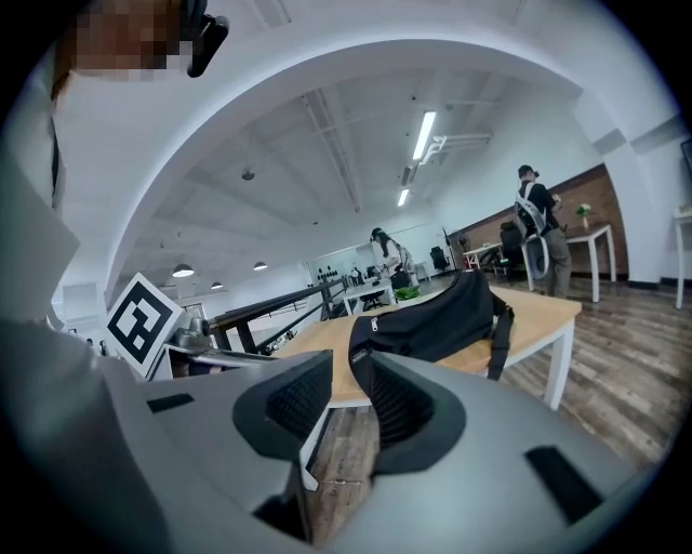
Please compute the straight-line distance between the surface at (x=239, y=141) and the surface at (x=443, y=156). Answer: 4.21m.
Tell me if the surface at (x=239, y=141) is beyond 0.9m from the camera. (Y/N) Answer: Y.
How far away does the surface at (x=384, y=285) sit from the point where this was shot? Answer: 2.47m.
The surface at (x=384, y=285) and the surface at (x=341, y=394): distance? Answer: 2.20m.
